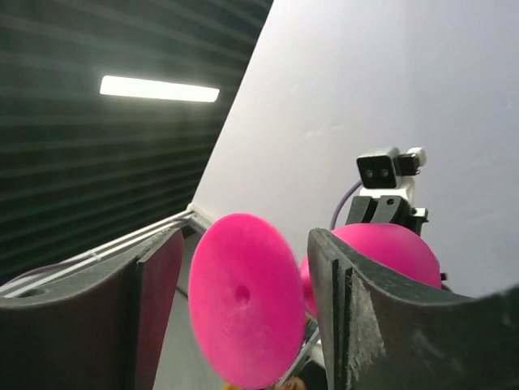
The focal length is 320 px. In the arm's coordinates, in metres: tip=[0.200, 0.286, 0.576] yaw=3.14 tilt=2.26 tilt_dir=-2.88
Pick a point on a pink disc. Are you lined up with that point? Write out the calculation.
Pink disc: pixel (246, 288)
Where the gripper would land, going straight down: (242, 234)
Offset right in the image: about -0.017 m
Offset up in the image: about 0.005 m (measured in the arm's xy plane; from this camera angle, the point appears below the landing spot)
Image right, in the arm's axes = (cos(yaw), sin(yaw)) = (cos(3.14), sin(3.14)) = (-1.000, 0.002)
Image up, in the arm's axes = (-sin(yaw), cos(yaw)) = (-0.002, -1.000)
Move = offset right * image right + offset up * image up = -0.017 * (-1.000, 0.002) + 0.005 * (-0.002, -1.000) = (0.017, -0.005) m
Goal = tip + move = (0.200, 0.286) + (0.017, -0.005) = (0.217, 0.281) m
Distance to move = sqrt(0.017^2 + (-0.005)^2) = 0.018 m
Lined up (within 0.02 m)? 0.018 < 0.02, so yes
